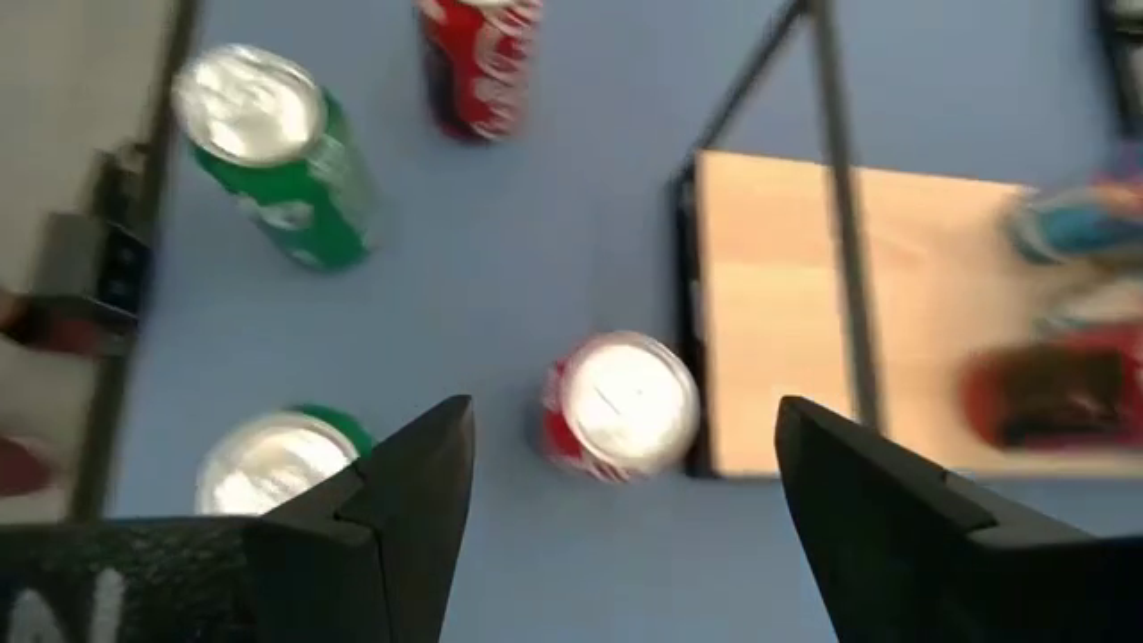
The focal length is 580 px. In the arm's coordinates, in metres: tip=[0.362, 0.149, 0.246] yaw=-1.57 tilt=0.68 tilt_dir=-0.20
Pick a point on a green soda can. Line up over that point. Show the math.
Green soda can: at (259, 115)
Spot straight below the gripper: (532, 481)
Gap right in the image ~ -0.124 m
Gap up in the image ~ 0.135 m
Image right, in the arm's axes = (cos(yaw), sin(yaw)) = (cos(-1.57), sin(-1.57)) = (0.001, -1.000)
Image up, in the arm's axes = (-sin(yaw), cos(yaw)) = (1.000, 0.001)
Move = gap right * image right + gap up * image up = -0.124 * (0.001, -1.000) + 0.135 * (1.000, 0.001) = (0.135, 0.124) m
Target = tip + move = (0.362, 0.149) + (0.135, 0.124) = (0.497, 0.273) m
Length of the move = sqrt(0.135**2 + 0.124**2) = 0.183 m
Already lined up (within 0.02 m)? 0.183 >= 0.02, so no
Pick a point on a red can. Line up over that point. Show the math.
Red can: at (477, 33)
Spot straight below the gripper: (532, 481)
Gap right in the image ~ -0.041 m
Gap up in the image ~ 0.209 m
Image right, in the arm's axes = (cos(yaw), sin(yaw)) = (cos(-1.57), sin(-1.57)) = (0.001, -1.000)
Image up, in the arm's axes = (-sin(yaw), cos(yaw)) = (1.000, 0.001)
Move = gap right * image right + gap up * image up = -0.041 * (0.001, -1.000) + 0.209 * (1.000, 0.001) = (0.209, 0.041) m
Target = tip + move = (0.362, 0.149) + (0.209, 0.041) = (0.571, 0.190) m
Length of the move = sqrt(0.209**2 + 0.041**2) = 0.213 m
Already lined up (within 0.02 m)? 0.213 >= 0.02, so no
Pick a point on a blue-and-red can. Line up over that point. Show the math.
Blue-and-red can: at (1068, 224)
Spot straight below the gripper: (532, 481)
Gap right in the image ~ 0.321 m
Gap up in the image ~ 0.151 m
Image right, in the arm's axes = (cos(yaw), sin(yaw)) = (cos(-1.57), sin(-1.57)) = (0.001, -1.000)
Image up, in the arm's axes = (-sin(yaw), cos(yaw)) = (1.000, 0.001)
Move = gap right * image right + gap up * image up = 0.321 * (0.001, -1.000) + 0.151 * (1.000, 0.001) = (0.151, -0.321) m
Target = tip + move = (0.362, 0.149) + (0.151, -0.321) = (0.513, -0.172) m
Length of the move = sqrt(0.151**2 + (-0.321)**2) = 0.355 m
Already lined up (within 0.02 m)? 0.355 >= 0.02, so no
